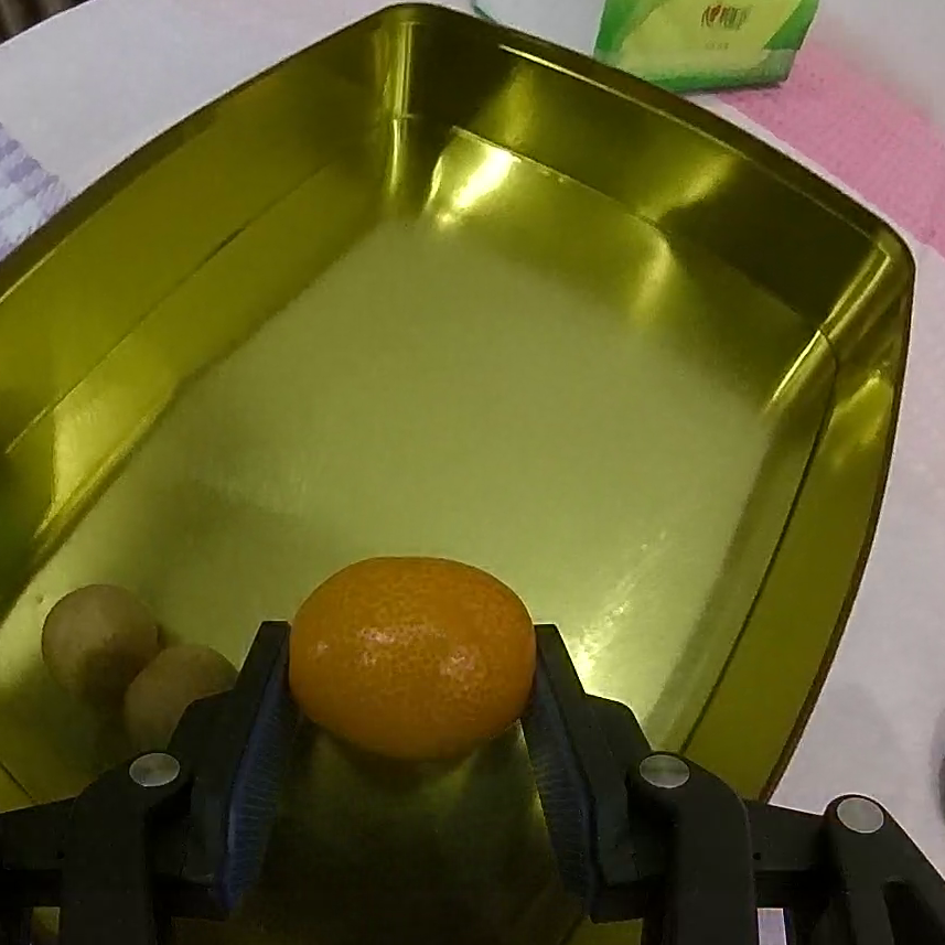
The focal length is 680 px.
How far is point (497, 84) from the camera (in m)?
0.192
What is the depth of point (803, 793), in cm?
12.5
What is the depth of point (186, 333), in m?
0.176
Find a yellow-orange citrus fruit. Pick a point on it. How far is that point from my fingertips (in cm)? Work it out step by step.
Where the fingertips would meet: at (410, 652), depth ≈ 12.9 cm
Yellow-orange citrus fruit: at (411, 655), depth ≈ 10.2 cm
Ahead = object depth - fingertip depth = 10.2 - 12.9 = -2.7 cm
Right of the fingertips ≈ 0.0 cm
Down from the fingertips ≈ -0.7 cm
Distance = √(ahead² + right² + down²) = √((-2.7)² + 0.0² + (-0.7)²) = 2.8 cm
